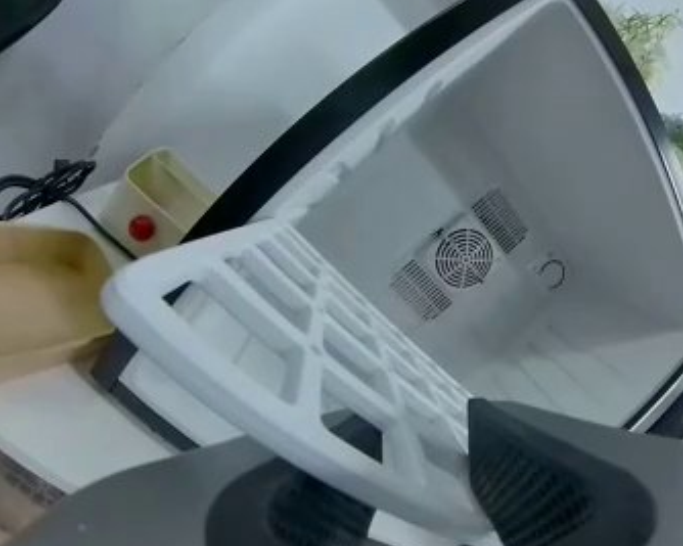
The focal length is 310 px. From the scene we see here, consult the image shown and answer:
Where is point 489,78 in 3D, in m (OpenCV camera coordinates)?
(0.132, -0.187, 0.236)

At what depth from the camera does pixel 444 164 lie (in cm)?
34.0

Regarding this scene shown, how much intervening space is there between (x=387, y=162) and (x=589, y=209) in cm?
23.5

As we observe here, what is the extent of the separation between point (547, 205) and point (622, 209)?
123 mm

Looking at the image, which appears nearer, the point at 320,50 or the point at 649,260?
the point at 649,260

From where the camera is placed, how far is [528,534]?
60 mm

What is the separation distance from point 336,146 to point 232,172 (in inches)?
20.27

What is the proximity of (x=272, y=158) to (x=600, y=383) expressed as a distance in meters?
0.378

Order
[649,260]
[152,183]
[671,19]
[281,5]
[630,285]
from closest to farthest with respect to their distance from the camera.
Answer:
[671,19]
[649,260]
[630,285]
[152,183]
[281,5]

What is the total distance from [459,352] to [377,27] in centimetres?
62.2

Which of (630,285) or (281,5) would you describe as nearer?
(630,285)

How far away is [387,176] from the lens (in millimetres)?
349

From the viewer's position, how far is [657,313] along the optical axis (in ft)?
0.765

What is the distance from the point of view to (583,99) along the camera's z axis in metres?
0.162

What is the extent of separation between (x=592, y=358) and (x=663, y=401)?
0.323ft

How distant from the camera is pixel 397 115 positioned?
0.569 ft

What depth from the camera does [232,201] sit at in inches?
6.50

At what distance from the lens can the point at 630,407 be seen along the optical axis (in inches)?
8.21

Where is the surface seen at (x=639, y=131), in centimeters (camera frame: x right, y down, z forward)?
(20.2, -10.0, 13.8)

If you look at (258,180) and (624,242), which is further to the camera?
(624,242)

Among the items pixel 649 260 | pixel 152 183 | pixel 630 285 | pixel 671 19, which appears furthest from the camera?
pixel 152 183

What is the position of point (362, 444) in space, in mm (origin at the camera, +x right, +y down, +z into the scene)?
(4, 48, 81)

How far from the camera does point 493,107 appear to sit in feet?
0.879
